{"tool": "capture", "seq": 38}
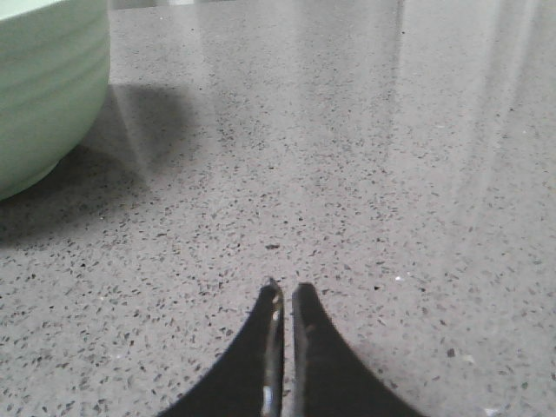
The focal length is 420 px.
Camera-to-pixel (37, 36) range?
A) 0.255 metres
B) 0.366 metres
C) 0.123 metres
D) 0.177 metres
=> D
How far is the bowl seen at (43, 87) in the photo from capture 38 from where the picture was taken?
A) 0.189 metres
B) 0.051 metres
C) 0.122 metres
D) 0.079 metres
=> A
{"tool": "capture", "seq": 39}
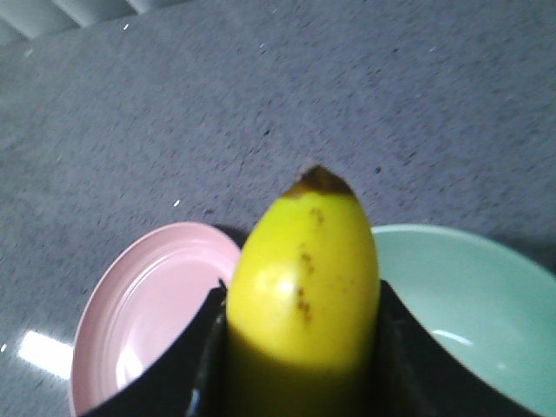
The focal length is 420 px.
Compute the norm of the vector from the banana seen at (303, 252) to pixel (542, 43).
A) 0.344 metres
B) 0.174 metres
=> A
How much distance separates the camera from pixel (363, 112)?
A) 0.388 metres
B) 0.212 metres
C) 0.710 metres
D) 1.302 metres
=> A
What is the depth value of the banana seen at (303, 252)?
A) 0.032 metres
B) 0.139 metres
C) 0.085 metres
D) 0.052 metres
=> C
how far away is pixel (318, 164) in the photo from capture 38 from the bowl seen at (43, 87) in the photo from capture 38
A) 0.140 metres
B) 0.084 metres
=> A
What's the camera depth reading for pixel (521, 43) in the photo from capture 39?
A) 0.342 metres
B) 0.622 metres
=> A
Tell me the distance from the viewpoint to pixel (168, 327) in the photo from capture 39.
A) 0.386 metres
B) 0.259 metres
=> A
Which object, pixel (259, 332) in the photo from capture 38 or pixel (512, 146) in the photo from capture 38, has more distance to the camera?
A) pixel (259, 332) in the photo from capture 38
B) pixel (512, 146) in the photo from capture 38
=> B
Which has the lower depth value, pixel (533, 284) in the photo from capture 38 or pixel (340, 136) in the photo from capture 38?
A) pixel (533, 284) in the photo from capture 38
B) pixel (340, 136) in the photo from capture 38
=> A
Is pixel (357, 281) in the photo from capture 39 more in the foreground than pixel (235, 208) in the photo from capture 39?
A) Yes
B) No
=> A
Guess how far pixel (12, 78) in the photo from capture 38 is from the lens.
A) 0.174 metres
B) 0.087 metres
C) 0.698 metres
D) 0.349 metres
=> A
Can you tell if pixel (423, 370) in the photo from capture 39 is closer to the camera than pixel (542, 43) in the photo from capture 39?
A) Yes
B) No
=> A
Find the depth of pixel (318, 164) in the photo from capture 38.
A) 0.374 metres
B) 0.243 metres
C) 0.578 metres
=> B
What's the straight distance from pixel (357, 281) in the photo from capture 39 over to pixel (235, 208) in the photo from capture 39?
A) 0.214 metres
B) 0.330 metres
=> B
